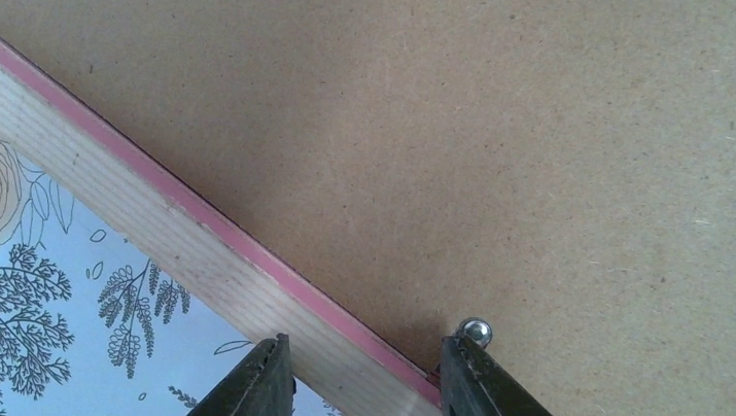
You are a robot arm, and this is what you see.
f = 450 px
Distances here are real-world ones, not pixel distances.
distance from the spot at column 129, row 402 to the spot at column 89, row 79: 9.3 centimetres.
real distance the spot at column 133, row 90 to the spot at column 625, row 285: 12.5 centimetres.
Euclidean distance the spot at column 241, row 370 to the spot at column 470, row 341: 4.3 centimetres.
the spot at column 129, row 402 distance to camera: 13.1 centimetres.
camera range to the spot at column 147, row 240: 9.9 centimetres.
